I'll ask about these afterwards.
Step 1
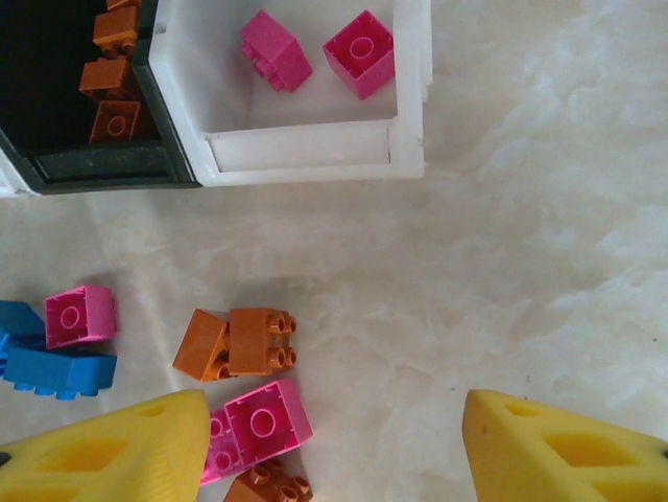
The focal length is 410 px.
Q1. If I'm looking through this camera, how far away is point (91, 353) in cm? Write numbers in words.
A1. twenty-five centimetres

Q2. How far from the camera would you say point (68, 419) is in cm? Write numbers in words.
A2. twenty-five centimetres

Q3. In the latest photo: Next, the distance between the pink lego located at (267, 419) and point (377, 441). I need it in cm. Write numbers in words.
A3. six centimetres

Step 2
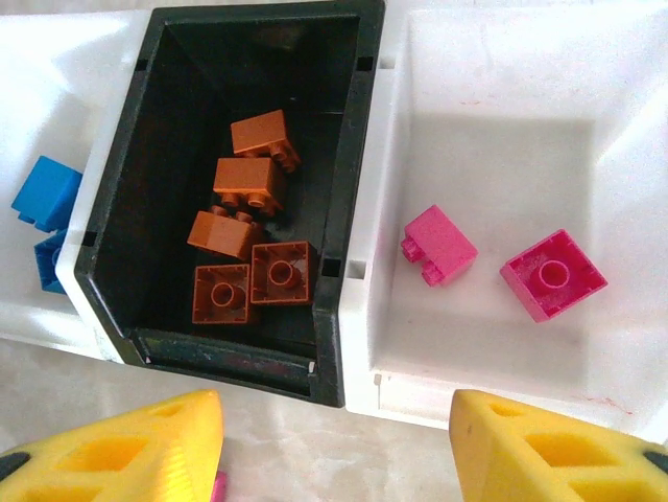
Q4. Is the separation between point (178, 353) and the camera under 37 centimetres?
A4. yes

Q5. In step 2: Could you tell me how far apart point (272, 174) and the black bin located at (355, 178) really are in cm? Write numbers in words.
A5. eight centimetres

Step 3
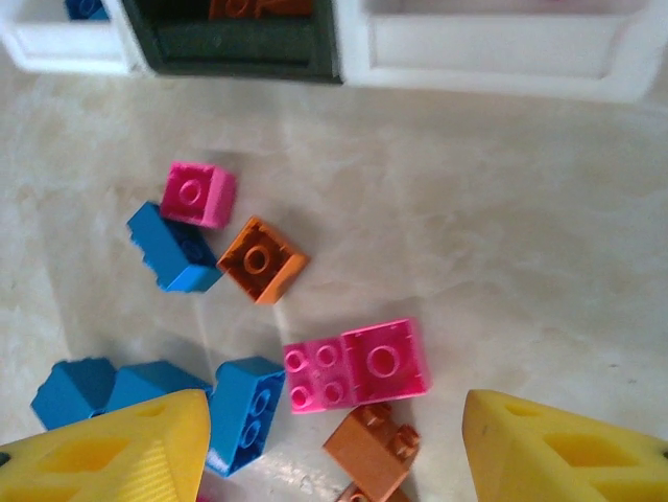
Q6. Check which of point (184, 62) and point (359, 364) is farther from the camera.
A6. point (184, 62)

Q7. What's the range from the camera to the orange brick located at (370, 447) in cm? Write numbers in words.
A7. sixteen centimetres

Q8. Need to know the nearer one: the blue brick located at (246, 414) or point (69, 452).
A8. point (69, 452)

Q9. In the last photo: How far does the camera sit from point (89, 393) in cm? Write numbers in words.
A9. twenty-two centimetres

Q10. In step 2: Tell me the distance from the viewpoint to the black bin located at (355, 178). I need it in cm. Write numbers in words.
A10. sixteen centimetres

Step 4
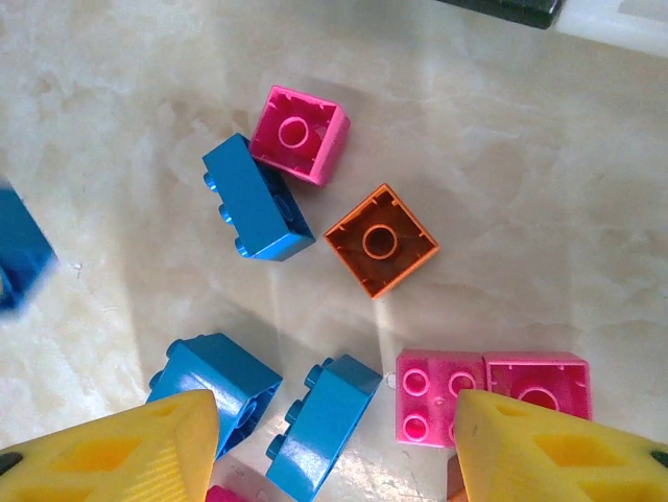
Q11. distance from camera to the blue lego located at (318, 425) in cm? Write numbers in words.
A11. fifteen centimetres

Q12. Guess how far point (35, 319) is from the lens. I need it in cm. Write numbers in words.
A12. twenty-three centimetres

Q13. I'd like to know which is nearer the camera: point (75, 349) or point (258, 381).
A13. point (258, 381)

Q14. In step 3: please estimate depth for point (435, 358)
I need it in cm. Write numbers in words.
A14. nineteen centimetres

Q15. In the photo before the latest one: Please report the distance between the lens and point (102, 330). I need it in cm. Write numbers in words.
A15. twenty-six centimetres

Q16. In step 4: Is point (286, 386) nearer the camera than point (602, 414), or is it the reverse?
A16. point (602, 414)

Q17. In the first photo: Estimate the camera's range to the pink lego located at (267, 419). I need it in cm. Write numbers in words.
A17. twenty centimetres

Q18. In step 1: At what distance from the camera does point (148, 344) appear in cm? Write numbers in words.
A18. twenty-five centimetres

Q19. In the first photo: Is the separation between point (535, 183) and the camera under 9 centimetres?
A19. no

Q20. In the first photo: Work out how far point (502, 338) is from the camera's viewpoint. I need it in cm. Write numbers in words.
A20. twenty centimetres

